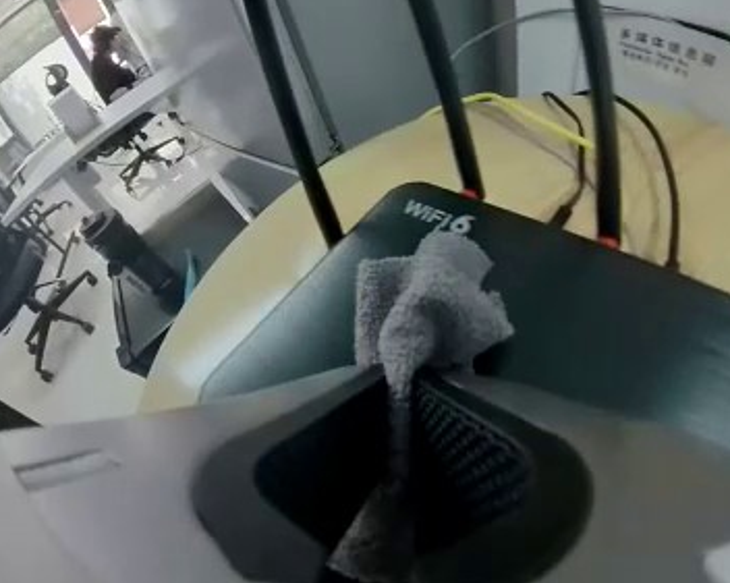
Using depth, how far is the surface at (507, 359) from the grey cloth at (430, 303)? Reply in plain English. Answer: distance from the surface at (507, 359) to the grey cloth at (430, 303) is roughly 3.9 centimeters
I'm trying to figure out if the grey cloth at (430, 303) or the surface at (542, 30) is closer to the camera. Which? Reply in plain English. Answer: Between the grey cloth at (430, 303) and the surface at (542, 30), the one that comes first in depth is the grey cloth at (430, 303).
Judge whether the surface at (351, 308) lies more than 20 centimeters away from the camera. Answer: No
